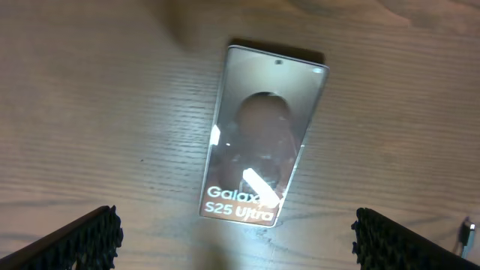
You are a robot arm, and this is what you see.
is the phone over 0.05 meters wide
yep
